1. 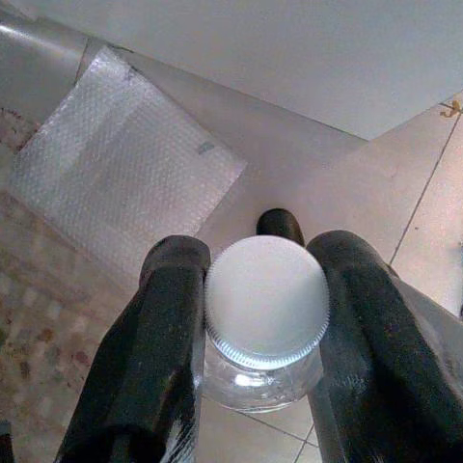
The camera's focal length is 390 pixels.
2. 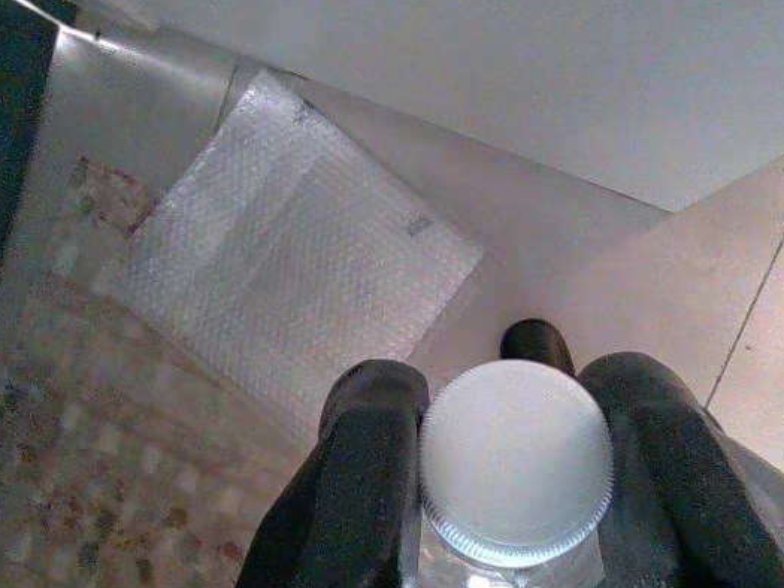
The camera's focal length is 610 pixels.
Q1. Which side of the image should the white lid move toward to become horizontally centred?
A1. Left

